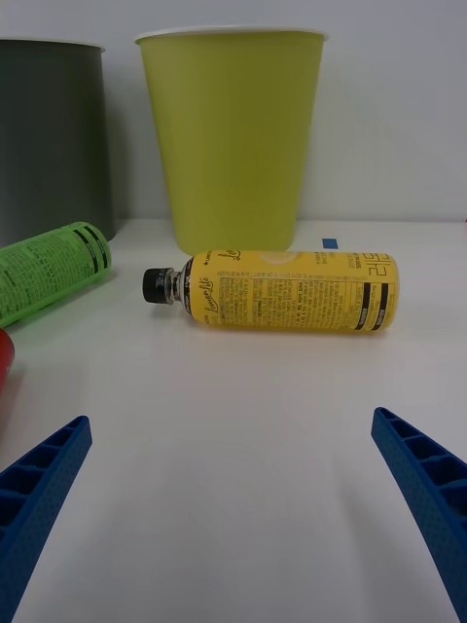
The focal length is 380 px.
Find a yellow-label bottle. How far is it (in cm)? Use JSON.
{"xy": [293, 290], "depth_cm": 29.5}
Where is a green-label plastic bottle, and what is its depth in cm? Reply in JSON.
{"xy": [47, 271], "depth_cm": 34.3}
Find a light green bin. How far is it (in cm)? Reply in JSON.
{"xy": [234, 137], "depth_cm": 38.3}
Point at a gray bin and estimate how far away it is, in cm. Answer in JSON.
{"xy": [53, 137], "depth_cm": 42.3}
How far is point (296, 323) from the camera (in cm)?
31.0
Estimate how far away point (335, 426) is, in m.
0.237
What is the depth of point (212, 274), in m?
0.302
